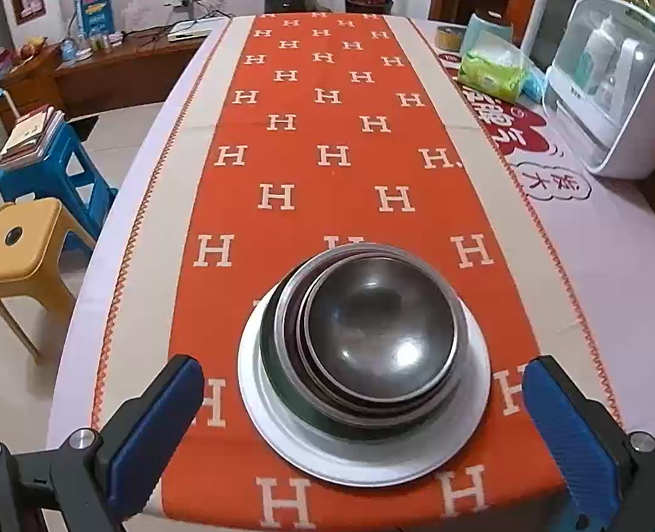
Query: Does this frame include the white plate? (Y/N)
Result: Y.
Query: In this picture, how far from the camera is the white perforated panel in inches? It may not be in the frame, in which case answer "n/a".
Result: n/a
